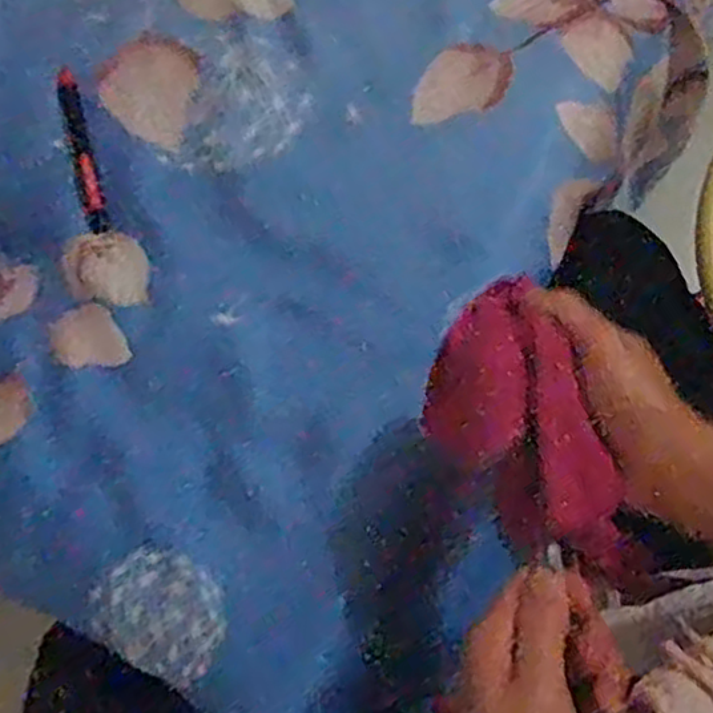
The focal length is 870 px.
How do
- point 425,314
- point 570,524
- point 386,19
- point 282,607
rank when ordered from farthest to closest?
1. point 386,19
2. point 425,314
3. point 282,607
4. point 570,524

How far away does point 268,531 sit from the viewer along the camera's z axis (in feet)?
1.88

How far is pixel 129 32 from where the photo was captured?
27.36 inches

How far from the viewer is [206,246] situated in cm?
63.2

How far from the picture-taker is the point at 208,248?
2.071ft

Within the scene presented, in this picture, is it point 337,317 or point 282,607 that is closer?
point 282,607

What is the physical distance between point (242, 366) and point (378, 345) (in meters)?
0.09

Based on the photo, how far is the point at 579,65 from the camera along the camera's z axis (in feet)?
2.12

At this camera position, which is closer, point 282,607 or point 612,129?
point 282,607

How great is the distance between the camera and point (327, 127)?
65.3 centimetres

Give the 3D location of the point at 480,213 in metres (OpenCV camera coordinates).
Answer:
(0.090, -0.104, 0.626)

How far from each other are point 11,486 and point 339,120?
1.065 ft

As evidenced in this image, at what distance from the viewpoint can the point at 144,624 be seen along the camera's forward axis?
563mm

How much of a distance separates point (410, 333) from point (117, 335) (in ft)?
0.64

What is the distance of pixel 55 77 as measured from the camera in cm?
68.7

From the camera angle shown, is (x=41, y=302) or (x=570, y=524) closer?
(x=570, y=524)

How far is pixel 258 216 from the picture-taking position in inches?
25.00

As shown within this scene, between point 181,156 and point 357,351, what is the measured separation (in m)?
0.20

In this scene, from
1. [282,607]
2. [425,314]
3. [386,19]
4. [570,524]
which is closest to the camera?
[570,524]

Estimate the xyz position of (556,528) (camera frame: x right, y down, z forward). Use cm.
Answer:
(9.9, 8.4, 43.2)

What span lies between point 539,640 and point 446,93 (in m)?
0.41

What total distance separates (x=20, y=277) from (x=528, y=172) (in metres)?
0.36

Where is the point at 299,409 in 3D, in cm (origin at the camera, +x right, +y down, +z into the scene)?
(-3.5, 3.3, 59.9)
